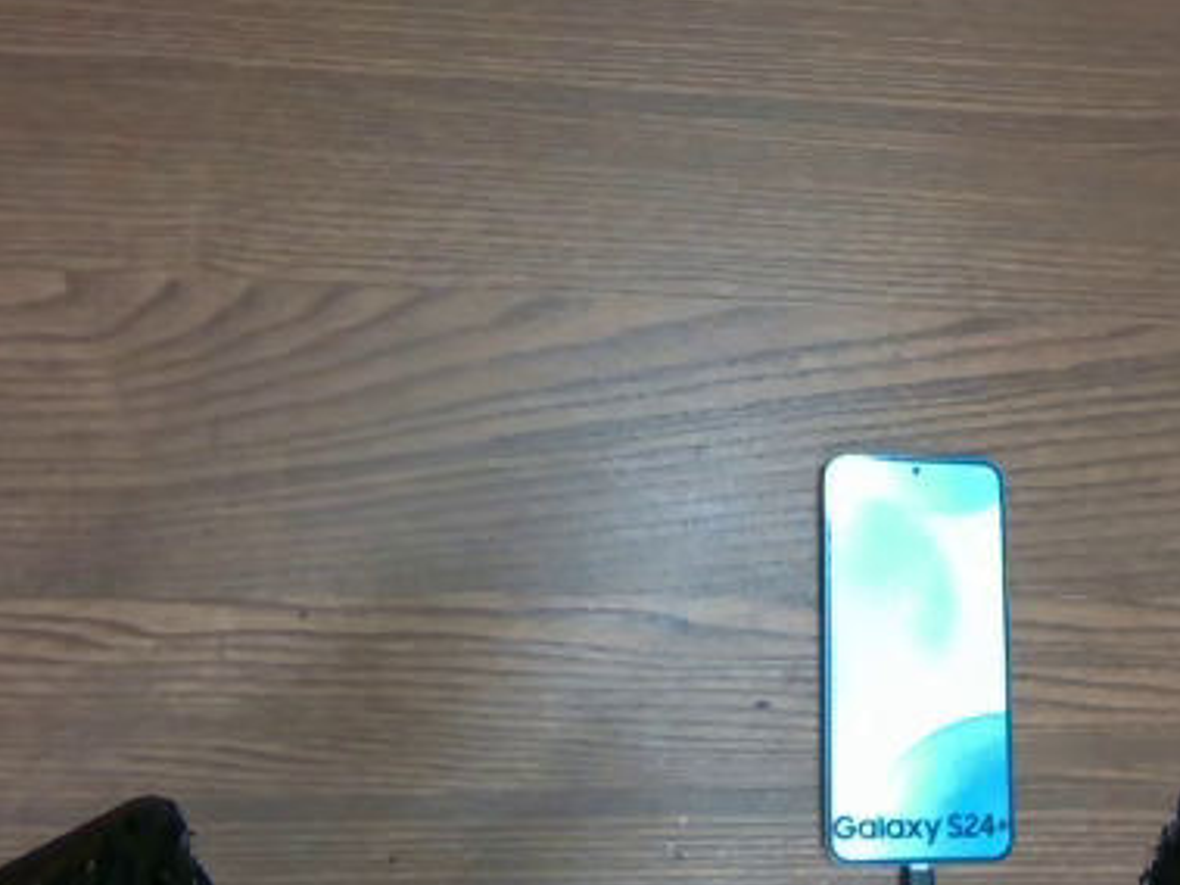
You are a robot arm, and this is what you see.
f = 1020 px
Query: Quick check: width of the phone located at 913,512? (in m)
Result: 0.075 m.
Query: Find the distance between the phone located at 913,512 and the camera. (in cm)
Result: 40.9 cm.
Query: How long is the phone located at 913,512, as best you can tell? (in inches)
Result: 6.2 in.
